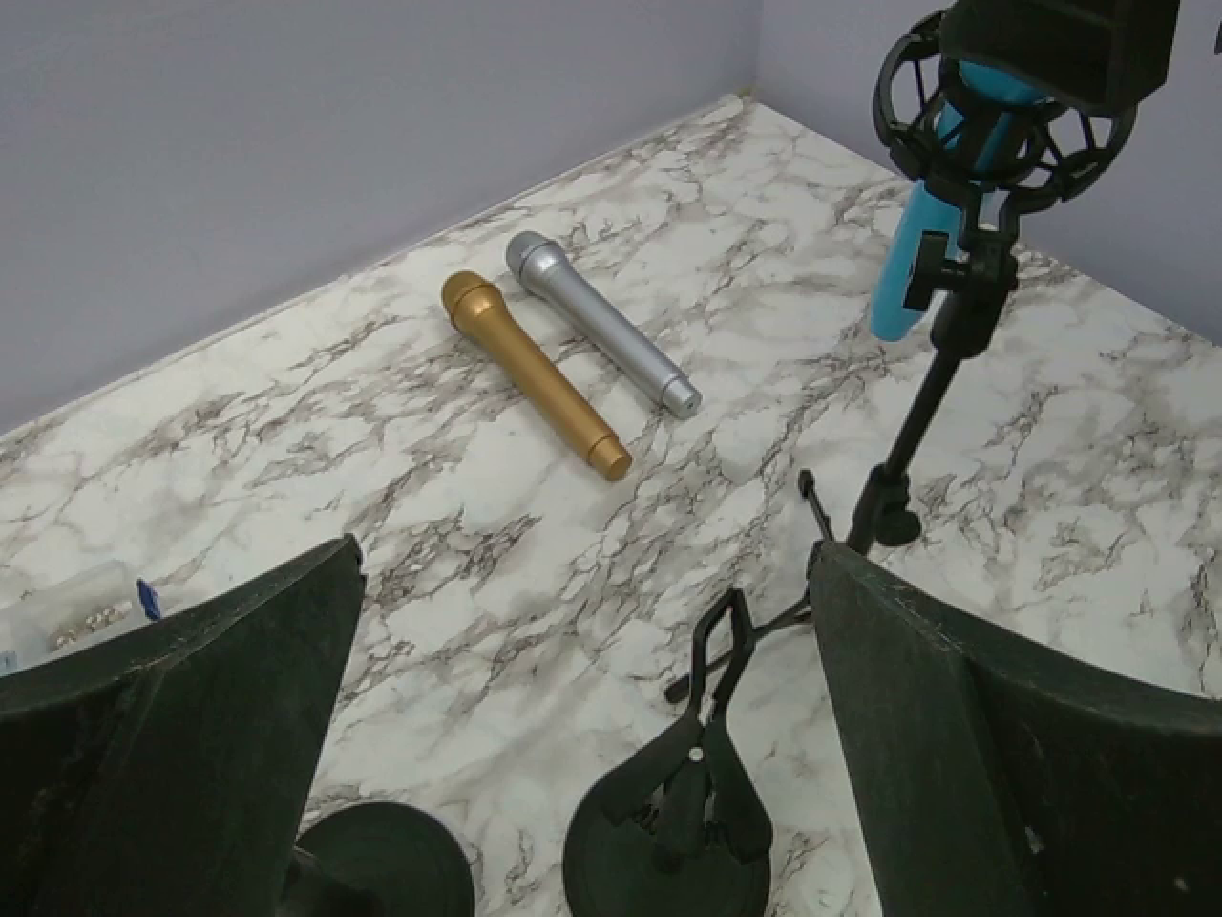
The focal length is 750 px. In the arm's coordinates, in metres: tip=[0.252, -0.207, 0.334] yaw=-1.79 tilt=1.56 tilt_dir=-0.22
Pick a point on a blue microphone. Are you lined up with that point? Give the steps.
Blue microphone: at (927, 214)
Spot straight below the gripper: (608, 876)
Offset right in the image ≈ 0.131 m
Offset up in the image ≈ 0.187 m
Image right, in the arm's axes = (cos(yaw), sin(yaw)) = (cos(-1.79), sin(-1.79)) = (-0.217, -0.976)
Image up, in the arm's axes = (-sin(yaw), cos(yaw)) = (0.976, -0.217)
Move = offset right × image right + offset up × image up = 0.131 × (-0.217, -0.976) + 0.187 × (0.976, -0.217) = (0.154, -0.168) m
Target = tip + move = (0.252, -0.207) + (0.154, -0.168) = (0.406, -0.375) m
Length of the move = √(0.154² + (-0.168)²) = 0.228 m
Lined up (within 0.02 m)? 0.228 ≥ 0.02, so no
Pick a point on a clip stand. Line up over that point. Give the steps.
Clip stand: at (669, 839)
Spot straight below the gripper: (608, 876)
Offset right in the image ≈ 0.020 m
Offset up in the image ≈ -0.027 m (as if seen from straight overhead; perspective puts the point's pixel above the landing spot)
Image right, in the arm's axes = (cos(yaw), sin(yaw)) = (cos(-1.79), sin(-1.79)) = (-0.217, -0.976)
Image up, in the arm's axes = (-sin(yaw), cos(yaw)) = (0.976, -0.217)
Move = offset right × image right + offset up × image up = 0.020 × (-0.217, -0.976) + (-0.027) × (0.976, -0.217) = (-0.031, -0.014) m
Target = tip + move = (0.252, -0.207) + (-0.031, -0.014) = (0.221, -0.221) m
Length of the move = √((-0.031)² + (-0.014)²) = 0.034 m
Lined up already (within 0.02 m)? 0.034 ≥ 0.02, so no
